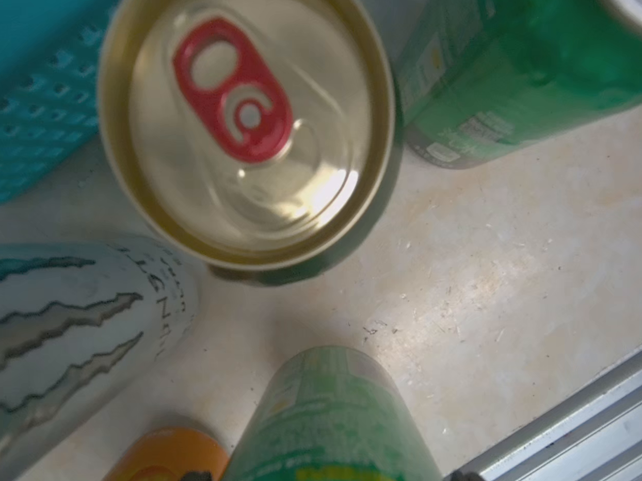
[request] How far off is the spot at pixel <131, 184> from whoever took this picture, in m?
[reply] Around 0.066 metres.
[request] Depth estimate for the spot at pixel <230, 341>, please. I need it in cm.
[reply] Looks like 18.1 centimetres.
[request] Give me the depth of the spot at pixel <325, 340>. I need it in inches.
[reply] About 7.2 inches from the camera.
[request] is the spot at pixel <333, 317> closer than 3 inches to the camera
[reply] No
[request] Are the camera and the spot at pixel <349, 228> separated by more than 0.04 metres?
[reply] Yes
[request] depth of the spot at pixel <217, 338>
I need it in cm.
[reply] 18.1 centimetres, roughly.
